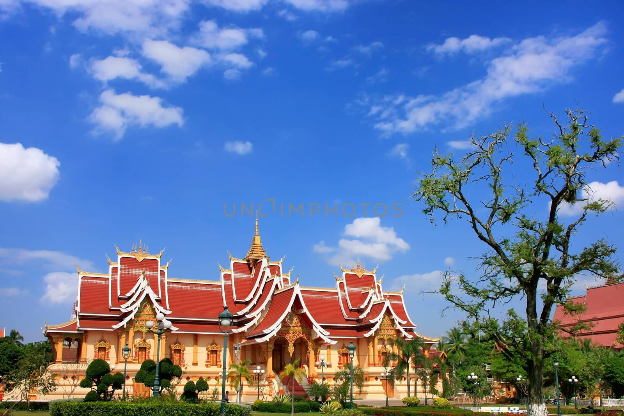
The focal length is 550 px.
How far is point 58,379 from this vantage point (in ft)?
96.7

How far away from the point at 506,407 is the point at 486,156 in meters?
22.8

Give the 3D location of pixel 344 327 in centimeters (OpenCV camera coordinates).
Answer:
(219, 805, 3697)

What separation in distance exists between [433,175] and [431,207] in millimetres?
992

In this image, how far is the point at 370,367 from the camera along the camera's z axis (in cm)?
3512

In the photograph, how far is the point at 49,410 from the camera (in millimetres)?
23078

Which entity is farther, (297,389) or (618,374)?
(618,374)

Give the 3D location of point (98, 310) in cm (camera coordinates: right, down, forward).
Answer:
(-1253, 604, 3228)

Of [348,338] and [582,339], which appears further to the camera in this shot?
[582,339]

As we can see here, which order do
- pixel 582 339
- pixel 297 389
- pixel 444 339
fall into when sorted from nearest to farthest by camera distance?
pixel 297 389 < pixel 582 339 < pixel 444 339

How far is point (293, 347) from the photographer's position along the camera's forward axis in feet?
110

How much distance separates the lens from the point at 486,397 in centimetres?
4356

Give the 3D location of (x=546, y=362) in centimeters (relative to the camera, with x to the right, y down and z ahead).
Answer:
(693, 454, 1622)

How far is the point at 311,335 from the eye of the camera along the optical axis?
33.1 meters

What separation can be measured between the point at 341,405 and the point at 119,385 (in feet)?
32.9

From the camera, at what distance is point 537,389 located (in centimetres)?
1556

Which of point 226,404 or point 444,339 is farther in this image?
point 444,339

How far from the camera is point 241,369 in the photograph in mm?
27547

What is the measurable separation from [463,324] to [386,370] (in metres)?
17.1

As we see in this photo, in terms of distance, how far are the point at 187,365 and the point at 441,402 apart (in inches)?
597

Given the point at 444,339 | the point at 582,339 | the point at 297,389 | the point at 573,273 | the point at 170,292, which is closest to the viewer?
the point at 573,273

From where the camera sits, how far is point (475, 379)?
34188 mm

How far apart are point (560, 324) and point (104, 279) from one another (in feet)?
89.1
